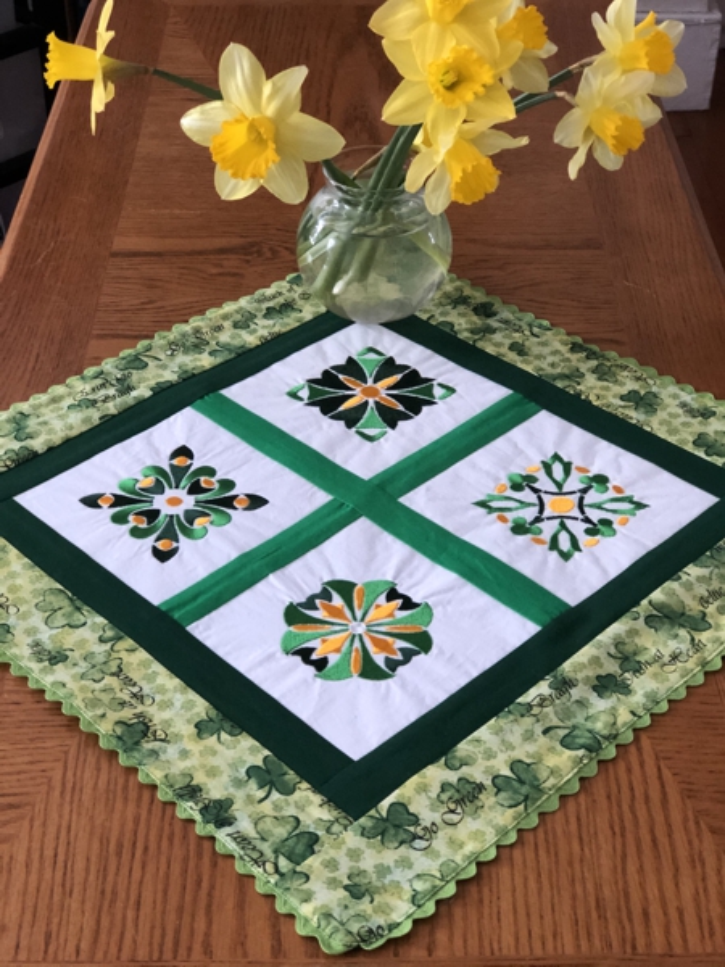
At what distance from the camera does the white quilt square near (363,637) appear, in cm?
Estimated at 113.0 cm.

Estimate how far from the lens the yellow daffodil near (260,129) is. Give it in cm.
Estimated at 114.0 cm.

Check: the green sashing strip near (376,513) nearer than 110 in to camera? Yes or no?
Yes.

